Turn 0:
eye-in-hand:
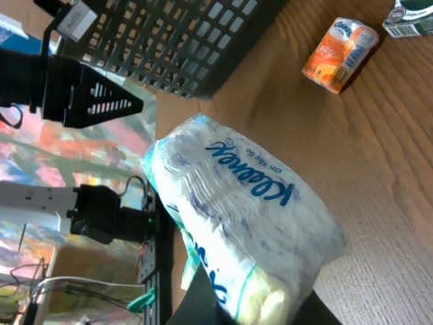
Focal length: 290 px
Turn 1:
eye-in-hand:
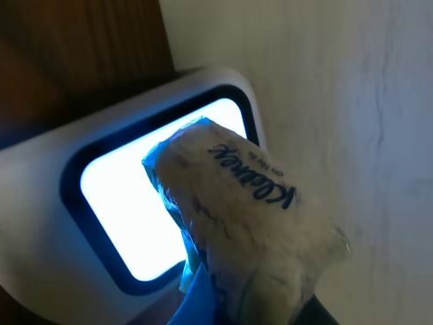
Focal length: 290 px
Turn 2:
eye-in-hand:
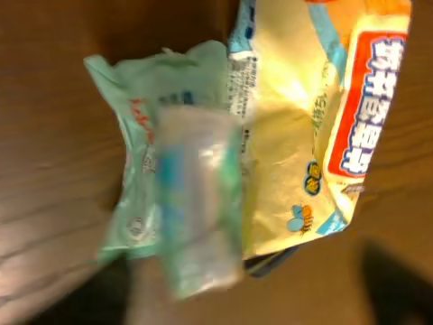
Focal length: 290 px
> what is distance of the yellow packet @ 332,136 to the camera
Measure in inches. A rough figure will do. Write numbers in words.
seven inches
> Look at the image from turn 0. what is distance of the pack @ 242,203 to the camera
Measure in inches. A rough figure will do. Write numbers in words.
three inches
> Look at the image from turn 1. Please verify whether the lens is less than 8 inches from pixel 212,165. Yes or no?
yes
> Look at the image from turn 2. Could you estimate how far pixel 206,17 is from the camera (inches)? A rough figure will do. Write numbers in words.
seven inches
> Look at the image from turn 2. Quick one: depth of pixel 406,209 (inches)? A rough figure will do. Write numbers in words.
twelve inches
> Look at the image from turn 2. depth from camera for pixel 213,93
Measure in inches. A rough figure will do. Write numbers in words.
seven inches
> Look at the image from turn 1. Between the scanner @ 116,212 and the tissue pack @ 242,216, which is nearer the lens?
the tissue pack
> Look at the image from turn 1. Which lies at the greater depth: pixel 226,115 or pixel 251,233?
pixel 226,115
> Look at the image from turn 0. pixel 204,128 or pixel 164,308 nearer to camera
pixel 204,128
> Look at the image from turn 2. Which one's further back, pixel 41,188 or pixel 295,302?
pixel 295,302
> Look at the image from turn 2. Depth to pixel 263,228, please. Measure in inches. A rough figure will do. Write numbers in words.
seven inches
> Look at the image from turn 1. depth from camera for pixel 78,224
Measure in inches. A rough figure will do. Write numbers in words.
four inches
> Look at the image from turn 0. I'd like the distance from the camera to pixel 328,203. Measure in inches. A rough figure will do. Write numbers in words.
eleven inches
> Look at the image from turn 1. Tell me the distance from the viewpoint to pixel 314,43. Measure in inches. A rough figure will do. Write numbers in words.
six inches
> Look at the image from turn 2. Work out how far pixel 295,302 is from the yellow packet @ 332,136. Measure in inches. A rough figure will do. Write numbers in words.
seven inches
